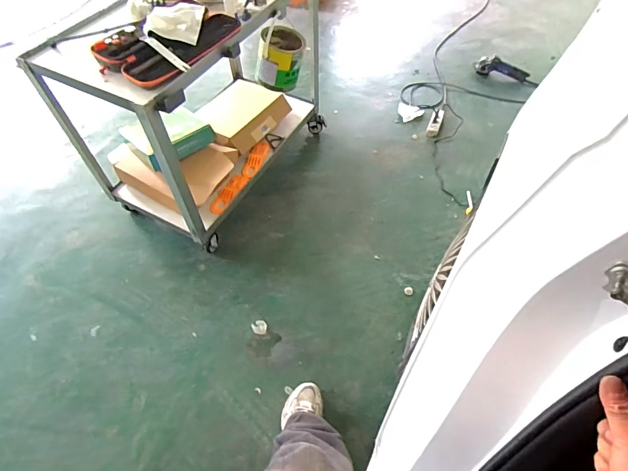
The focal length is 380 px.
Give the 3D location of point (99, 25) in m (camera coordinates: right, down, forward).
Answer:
(-0.647, -0.630, 1.126)

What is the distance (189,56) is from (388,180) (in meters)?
1.03

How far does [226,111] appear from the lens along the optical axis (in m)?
1.81

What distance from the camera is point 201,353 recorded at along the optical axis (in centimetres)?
130.9

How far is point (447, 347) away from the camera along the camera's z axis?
61.8 centimetres

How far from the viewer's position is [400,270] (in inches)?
59.30

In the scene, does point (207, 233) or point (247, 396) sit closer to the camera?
point (247, 396)

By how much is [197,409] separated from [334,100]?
163.1 centimetres

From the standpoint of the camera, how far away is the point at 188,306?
138.6 centimetres

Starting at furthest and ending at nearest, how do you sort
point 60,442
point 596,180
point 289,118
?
point 289,118, point 60,442, point 596,180

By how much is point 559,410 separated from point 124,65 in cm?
116.7

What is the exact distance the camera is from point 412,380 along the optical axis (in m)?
0.69

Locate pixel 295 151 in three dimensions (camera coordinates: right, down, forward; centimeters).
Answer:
(-9.1, -40.4, 183.2)

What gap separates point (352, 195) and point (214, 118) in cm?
74.4

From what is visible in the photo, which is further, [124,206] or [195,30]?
[124,206]

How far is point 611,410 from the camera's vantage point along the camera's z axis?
15.90 inches

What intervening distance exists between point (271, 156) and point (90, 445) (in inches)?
47.60

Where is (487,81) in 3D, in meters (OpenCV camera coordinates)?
(0.953, -0.851, 2.154)

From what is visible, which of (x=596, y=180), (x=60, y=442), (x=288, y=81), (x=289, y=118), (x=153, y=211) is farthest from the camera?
(x=289, y=118)

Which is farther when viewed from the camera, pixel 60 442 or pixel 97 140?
pixel 97 140

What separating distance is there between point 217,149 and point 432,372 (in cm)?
119.0

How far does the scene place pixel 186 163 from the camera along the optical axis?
1433 mm

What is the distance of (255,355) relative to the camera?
1316 millimetres
